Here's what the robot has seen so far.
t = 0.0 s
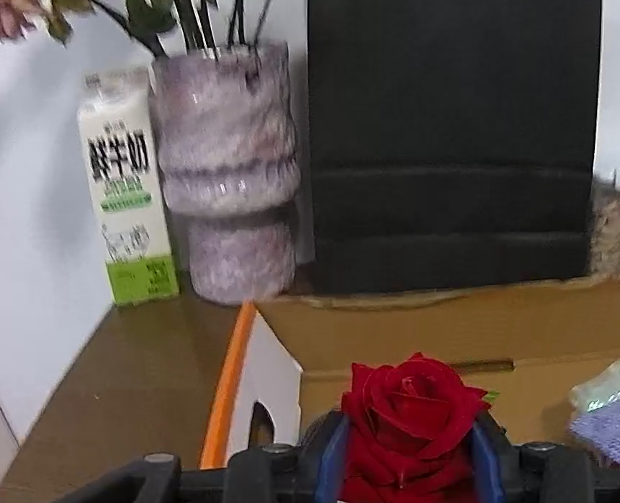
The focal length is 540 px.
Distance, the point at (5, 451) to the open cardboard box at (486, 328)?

87.2 centimetres

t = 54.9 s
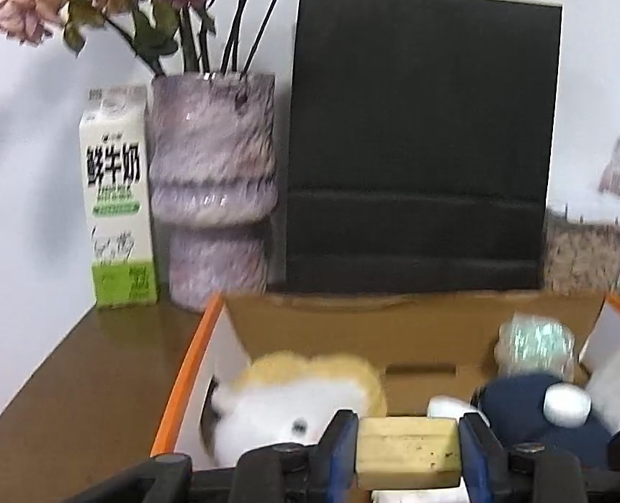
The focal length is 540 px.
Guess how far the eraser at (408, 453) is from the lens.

12.9 centimetres

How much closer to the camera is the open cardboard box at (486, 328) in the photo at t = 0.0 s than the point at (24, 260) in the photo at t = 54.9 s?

30.2 centimetres

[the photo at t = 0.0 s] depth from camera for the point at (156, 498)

8.2 centimetres

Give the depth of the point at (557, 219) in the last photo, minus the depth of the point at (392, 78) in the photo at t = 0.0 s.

7.3 centimetres

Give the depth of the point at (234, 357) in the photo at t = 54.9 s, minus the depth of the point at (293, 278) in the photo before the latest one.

-15.0 centimetres

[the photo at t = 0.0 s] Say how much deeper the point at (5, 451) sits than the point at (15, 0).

49.1 centimetres

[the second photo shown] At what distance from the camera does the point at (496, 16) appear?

45.1 centimetres

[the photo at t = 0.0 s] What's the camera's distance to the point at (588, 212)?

45.5 centimetres

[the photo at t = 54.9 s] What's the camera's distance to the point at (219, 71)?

48.3 centimetres

